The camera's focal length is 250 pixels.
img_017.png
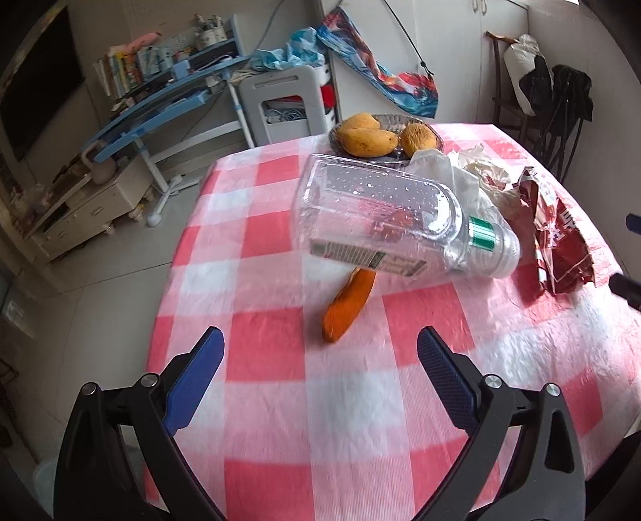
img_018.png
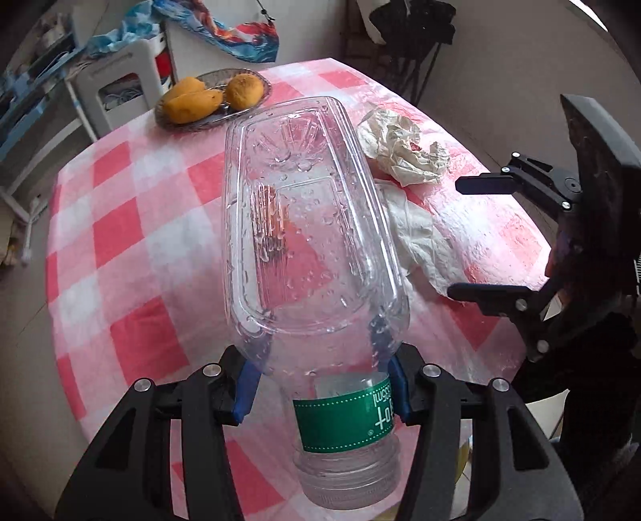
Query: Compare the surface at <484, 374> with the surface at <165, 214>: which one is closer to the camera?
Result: the surface at <484, 374>
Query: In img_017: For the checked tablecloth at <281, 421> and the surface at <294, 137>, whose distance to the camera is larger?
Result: the surface at <294, 137>
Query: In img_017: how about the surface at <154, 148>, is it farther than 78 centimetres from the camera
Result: yep
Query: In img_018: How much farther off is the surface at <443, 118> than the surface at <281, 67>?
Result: 74.1 centimetres
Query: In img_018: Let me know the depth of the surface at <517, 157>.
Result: 14.4 centimetres
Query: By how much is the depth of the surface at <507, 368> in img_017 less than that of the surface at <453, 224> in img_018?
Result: 8.6 centimetres
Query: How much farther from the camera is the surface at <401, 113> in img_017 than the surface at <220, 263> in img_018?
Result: 81.0 centimetres
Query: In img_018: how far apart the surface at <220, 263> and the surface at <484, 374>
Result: 21.8 centimetres
